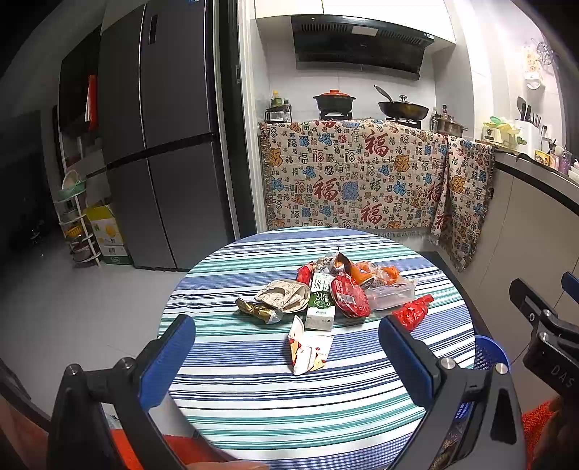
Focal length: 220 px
In this picture, how far from the camera is the round striped table at (x=254, y=416) in cm? Answer in JSON. -> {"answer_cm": 23.6}
Point to a crumpled red wrapper. Answer in JSON. -> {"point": [413, 313]}
Are the camera and the white-and-red wrapper less than 66 centimeters apart? Answer in JSON. -> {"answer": true}
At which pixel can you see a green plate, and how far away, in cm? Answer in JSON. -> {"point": null, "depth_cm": null}
